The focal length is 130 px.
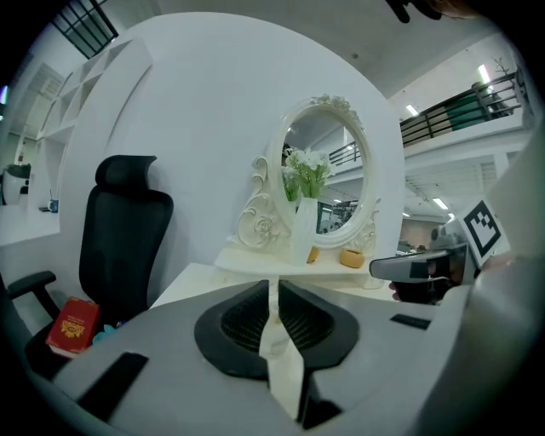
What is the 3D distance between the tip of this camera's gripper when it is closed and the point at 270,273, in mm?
224

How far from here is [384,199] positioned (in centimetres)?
57.4

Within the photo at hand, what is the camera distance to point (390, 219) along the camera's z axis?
602mm

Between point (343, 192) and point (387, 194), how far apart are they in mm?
313

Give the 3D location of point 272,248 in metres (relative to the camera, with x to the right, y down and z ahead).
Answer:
(-0.002, 0.108, 0.444)

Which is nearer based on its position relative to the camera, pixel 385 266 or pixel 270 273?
pixel 385 266

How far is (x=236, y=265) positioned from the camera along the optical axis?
0.31 meters

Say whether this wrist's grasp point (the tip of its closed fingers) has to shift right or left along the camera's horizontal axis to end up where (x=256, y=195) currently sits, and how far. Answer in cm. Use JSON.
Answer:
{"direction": "left", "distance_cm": 6.0}

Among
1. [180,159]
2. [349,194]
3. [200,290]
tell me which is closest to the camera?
[200,290]

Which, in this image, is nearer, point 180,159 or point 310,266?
point 310,266

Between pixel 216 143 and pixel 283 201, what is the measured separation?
0.37 metres

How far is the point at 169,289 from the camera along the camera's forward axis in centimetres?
24.8

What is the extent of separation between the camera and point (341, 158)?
550 millimetres

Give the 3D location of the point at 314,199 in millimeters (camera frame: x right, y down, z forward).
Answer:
(124, -53, 367)

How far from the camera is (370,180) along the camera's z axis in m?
0.54

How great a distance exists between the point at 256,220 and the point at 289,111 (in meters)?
0.43

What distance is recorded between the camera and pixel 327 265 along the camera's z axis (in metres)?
0.43

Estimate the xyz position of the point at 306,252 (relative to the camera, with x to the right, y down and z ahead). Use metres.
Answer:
(0.099, 0.104, 0.367)

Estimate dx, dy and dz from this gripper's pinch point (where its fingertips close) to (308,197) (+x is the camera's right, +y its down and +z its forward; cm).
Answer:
(9.8, -11.4, 25.9)

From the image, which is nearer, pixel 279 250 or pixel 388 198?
pixel 279 250

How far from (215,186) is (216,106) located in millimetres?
394

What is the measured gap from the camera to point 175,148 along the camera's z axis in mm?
436

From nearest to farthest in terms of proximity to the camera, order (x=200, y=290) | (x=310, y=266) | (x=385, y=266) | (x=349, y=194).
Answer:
(x=385, y=266) → (x=200, y=290) → (x=310, y=266) → (x=349, y=194)

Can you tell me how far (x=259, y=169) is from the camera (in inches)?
16.27

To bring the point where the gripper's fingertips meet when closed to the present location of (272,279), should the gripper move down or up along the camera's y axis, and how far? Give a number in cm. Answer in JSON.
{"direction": "down", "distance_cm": 11.7}

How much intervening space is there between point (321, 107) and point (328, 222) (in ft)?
1.71

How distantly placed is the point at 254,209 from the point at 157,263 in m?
0.51
